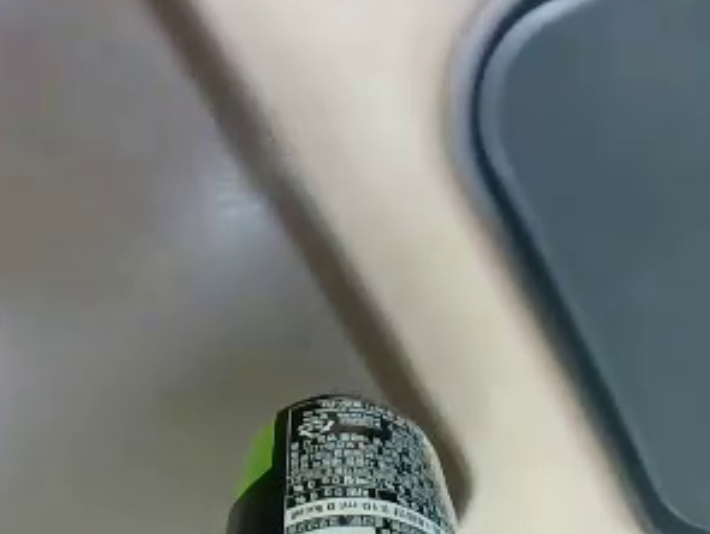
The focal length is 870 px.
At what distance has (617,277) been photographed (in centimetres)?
32.5

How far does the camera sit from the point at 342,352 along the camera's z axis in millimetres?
329

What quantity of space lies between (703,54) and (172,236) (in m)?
0.212

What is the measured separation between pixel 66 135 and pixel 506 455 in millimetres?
210

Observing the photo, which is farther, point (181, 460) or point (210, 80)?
point (181, 460)

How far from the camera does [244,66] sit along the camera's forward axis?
310 millimetres

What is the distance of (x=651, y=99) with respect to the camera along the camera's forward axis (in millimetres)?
313

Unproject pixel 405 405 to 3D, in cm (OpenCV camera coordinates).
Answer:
(2.0, 5.3, 33.2)

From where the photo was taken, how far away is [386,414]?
7.21 inches

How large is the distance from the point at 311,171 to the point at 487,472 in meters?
0.137

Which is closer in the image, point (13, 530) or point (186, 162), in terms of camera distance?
point (186, 162)

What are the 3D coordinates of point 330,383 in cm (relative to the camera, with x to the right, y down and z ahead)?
(-0.9, 4.4, 33.1)

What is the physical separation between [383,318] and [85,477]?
5.43 inches

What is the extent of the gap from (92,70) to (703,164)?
231mm

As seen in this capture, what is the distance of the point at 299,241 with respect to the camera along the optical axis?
12.62 inches

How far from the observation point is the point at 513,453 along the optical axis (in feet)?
1.109

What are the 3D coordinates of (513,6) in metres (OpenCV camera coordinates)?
(0.057, -0.096, 0.306)

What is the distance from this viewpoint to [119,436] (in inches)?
13.16

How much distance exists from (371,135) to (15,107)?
0.133 meters

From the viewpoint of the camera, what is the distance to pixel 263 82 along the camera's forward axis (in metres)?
0.312
